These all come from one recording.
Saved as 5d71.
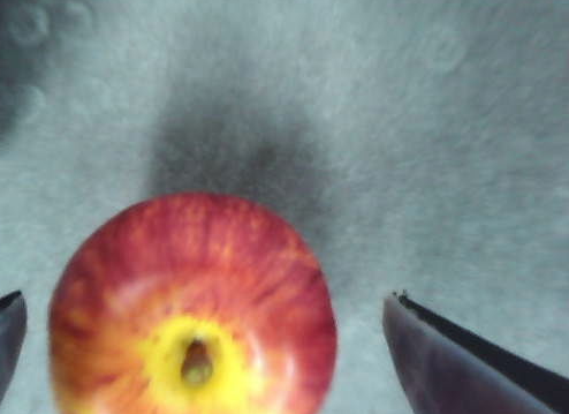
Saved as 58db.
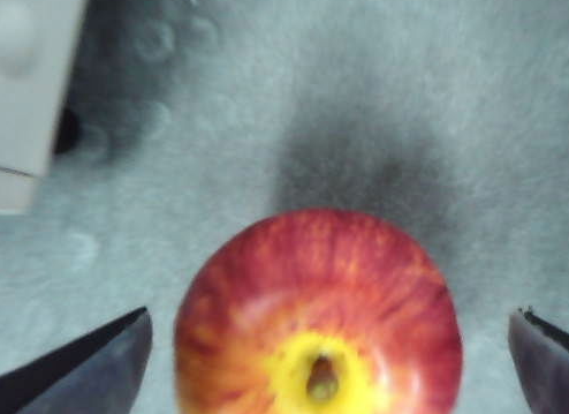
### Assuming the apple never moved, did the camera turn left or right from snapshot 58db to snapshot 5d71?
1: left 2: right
2

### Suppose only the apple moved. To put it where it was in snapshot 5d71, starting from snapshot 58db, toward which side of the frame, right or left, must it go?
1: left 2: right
1

